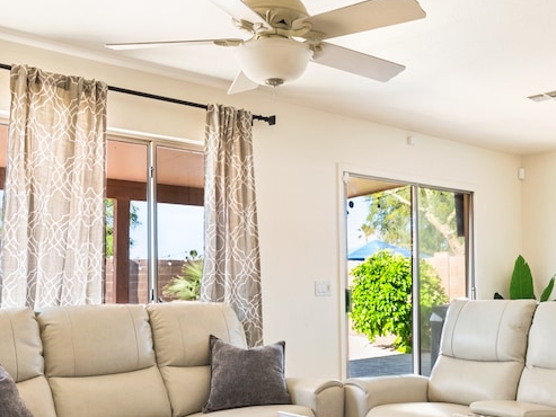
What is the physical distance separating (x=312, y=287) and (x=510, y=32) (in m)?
2.31

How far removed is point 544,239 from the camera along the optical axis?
6.74m

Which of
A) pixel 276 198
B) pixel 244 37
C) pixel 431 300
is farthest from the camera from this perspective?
pixel 431 300

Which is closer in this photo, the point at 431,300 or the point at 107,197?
the point at 107,197

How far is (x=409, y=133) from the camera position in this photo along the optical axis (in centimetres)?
587

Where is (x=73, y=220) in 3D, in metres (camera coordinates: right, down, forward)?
(-1.12, 0.09, 3.81)

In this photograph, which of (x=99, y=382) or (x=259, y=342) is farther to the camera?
(x=259, y=342)

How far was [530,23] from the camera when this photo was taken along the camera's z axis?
3.45 meters

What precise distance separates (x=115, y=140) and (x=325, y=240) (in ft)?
5.71

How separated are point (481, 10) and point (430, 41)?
44 cm

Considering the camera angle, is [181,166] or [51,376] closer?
[51,376]

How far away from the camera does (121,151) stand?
4.29 metres

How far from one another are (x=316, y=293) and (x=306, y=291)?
11 centimetres

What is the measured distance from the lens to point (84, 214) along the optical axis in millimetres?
3853

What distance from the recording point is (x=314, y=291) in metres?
5.01

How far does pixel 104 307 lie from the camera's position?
11.9ft

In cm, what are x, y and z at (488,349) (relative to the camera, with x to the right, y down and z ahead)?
(121, 81, 364)

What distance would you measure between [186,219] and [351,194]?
1.57 m

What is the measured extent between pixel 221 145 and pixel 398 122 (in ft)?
5.86

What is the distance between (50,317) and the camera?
11.3ft

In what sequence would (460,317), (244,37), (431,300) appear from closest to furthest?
(244,37), (460,317), (431,300)

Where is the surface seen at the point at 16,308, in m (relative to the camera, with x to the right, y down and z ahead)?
(-1.34, 0.53, 3.50)

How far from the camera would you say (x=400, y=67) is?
294 centimetres
